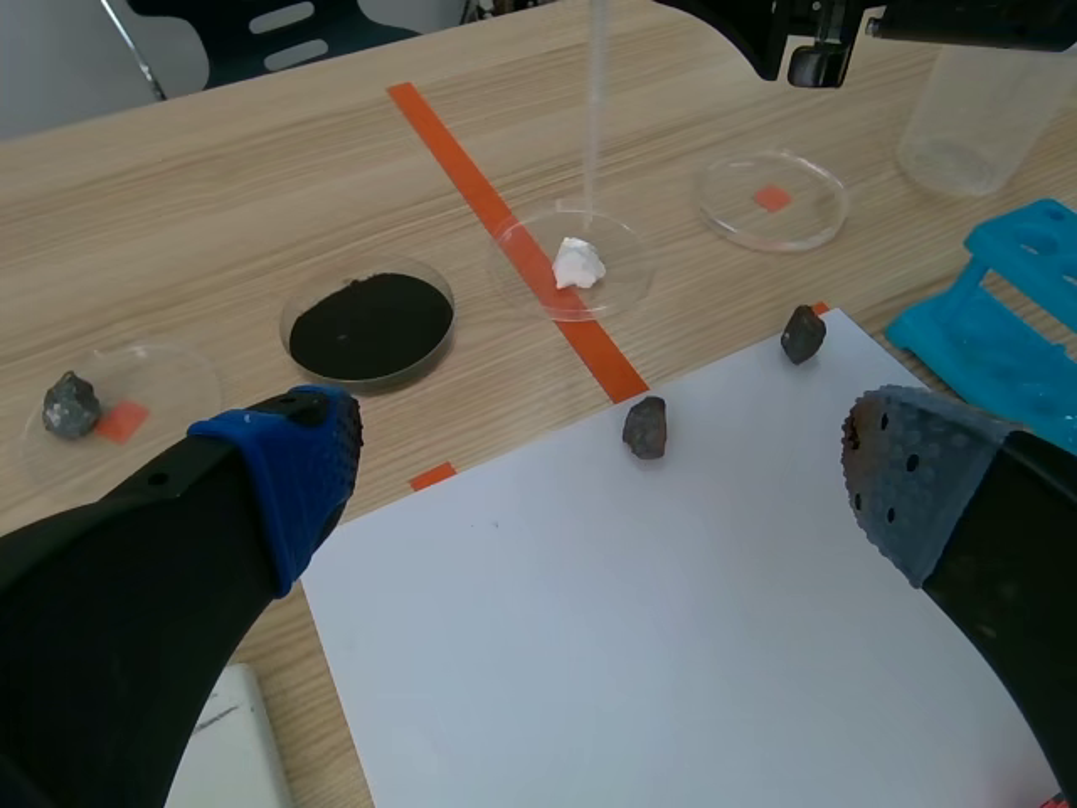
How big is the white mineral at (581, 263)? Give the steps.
Physical size ≈ 2.8 cm
Edges: (552, 263), (603, 263)
Apparent size = 603 - 552 = 51 px
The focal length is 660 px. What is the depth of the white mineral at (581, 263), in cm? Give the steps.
Distance from the camera = focal length * physical size / apparent size = 660 * 2.8 / 51 = 36.2 cm
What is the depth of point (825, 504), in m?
0.289
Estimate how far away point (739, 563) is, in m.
0.273
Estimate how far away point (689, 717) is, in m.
0.239
